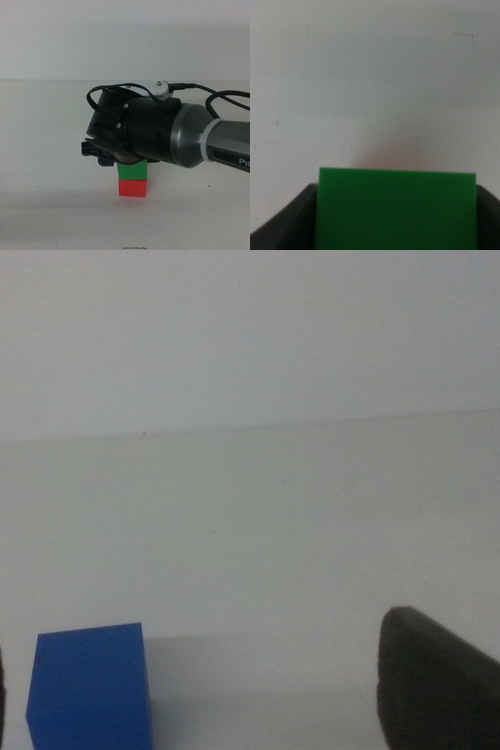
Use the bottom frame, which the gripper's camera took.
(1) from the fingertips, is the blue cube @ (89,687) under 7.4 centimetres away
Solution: no
